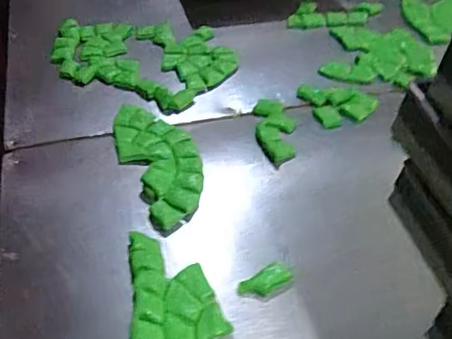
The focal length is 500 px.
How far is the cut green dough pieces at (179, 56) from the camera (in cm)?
103.3
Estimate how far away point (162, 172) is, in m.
0.79
